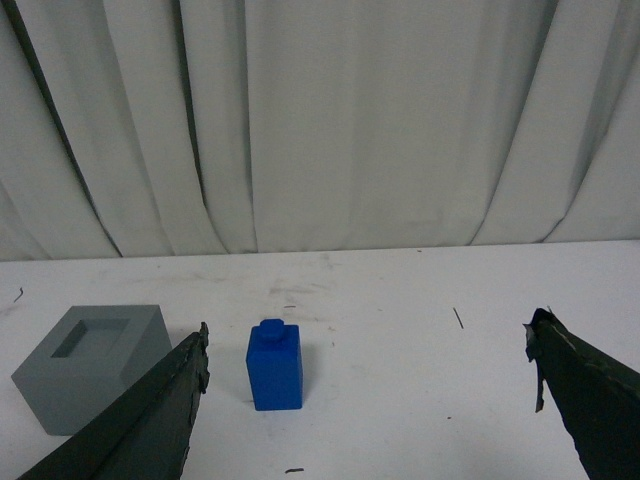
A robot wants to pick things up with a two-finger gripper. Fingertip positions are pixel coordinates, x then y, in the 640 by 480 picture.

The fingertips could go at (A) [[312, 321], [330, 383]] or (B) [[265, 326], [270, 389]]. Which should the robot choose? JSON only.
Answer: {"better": "B", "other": "misses"}

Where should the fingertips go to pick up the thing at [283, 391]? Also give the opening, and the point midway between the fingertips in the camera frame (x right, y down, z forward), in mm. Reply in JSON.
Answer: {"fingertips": [[225, 362], [321, 349]], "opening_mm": 87, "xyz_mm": [-42, 100, 360]}

